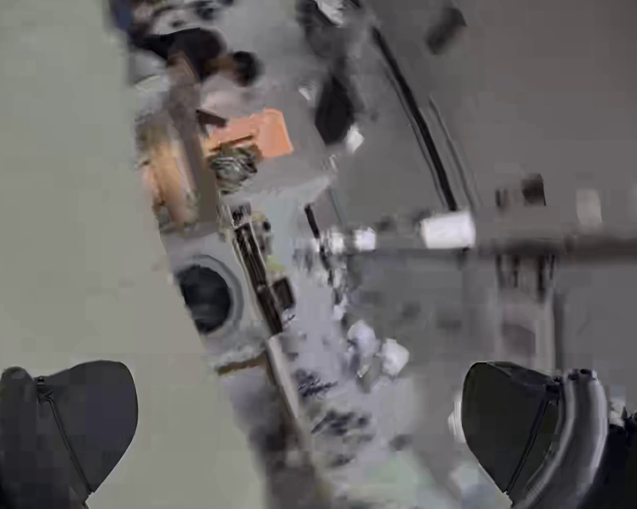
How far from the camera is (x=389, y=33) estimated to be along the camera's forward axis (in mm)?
5162

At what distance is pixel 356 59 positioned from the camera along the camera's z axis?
14.095ft

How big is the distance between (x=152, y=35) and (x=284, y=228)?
739.4 centimetres

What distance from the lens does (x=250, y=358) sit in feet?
4.830

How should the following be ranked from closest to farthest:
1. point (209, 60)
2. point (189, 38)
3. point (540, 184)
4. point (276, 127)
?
1. point (189, 38)
2. point (209, 60)
3. point (540, 184)
4. point (276, 127)

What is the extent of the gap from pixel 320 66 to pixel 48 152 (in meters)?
6.792

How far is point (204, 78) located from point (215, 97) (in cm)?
486.2

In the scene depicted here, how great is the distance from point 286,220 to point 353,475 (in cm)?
680.0

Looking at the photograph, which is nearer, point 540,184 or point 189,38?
point 189,38

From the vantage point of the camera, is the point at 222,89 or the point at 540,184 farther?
the point at 222,89

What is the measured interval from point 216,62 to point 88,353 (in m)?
1.726

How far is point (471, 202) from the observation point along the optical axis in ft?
16.392

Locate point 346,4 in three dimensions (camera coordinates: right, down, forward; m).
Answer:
(0.654, -4.923, 4.311)

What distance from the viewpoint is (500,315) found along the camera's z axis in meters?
3.090

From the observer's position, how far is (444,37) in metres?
4.057

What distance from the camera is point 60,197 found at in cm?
29.1

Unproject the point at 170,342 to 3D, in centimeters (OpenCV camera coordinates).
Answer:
(-33.7, 21.3, 60.2)

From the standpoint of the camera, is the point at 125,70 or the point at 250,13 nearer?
the point at 125,70

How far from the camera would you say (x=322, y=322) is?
27.663 ft

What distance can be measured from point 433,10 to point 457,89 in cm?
165.2

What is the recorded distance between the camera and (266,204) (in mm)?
7133

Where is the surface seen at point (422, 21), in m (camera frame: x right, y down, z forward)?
(2.188, -4.514, 4.270)

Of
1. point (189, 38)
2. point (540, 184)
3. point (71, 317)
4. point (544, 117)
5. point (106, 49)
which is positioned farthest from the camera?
point (540, 184)
